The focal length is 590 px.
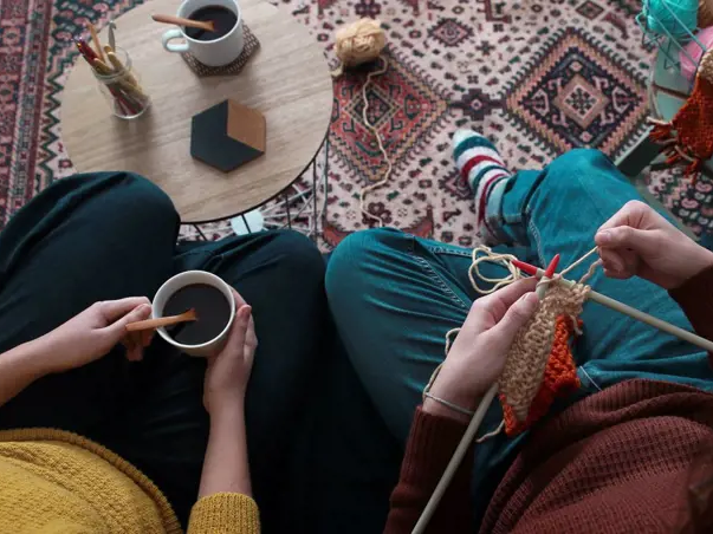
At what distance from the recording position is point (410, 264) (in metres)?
0.92

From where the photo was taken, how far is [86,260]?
847 mm

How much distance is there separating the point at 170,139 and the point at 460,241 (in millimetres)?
700

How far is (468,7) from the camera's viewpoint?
5.17ft

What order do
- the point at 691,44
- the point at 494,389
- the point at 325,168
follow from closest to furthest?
the point at 494,389, the point at 691,44, the point at 325,168

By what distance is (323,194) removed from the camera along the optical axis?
145cm

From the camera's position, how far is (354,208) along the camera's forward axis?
1442mm

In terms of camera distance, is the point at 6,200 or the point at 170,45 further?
the point at 6,200

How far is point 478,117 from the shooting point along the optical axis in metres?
1.49

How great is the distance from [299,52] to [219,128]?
0.21 m

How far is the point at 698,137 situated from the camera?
0.90 metres

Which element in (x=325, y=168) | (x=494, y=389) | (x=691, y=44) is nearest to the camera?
(x=494, y=389)

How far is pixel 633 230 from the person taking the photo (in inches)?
27.1

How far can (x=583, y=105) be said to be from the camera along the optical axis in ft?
4.88

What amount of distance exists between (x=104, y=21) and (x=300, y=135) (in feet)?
3.03

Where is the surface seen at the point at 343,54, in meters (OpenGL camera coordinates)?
(-0.03, 0.53, -1.47)

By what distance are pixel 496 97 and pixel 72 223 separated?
1.07 m

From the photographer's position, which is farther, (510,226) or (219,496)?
(510,226)

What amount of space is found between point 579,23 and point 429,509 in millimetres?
1391

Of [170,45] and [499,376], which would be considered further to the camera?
[170,45]

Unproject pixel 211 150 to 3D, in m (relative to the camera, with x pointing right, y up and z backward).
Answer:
(-0.25, 0.20, -1.01)

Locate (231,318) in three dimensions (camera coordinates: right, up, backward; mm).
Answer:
(-170, -70, -801)

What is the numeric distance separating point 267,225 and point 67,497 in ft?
2.99
